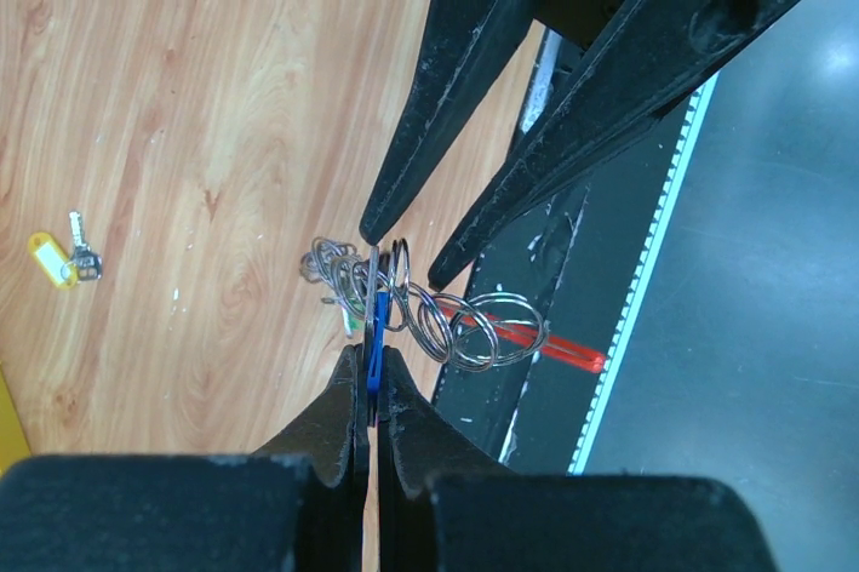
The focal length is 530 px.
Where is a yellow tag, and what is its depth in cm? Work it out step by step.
Location: (49, 255)
Edges: (33, 234), (72, 285)
Span in pixels = √((72 − 33)² + (285 − 234)²) = 64 px
True span ≈ 4.9 cm
Depth = focal length × true span ÷ span in pixels = 530 × 4.9 ÷ 64 = 40.6 cm
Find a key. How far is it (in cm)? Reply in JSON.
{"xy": [84, 259], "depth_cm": 39.5}
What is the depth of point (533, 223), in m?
0.396
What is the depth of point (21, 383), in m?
0.406
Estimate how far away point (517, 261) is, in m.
0.399
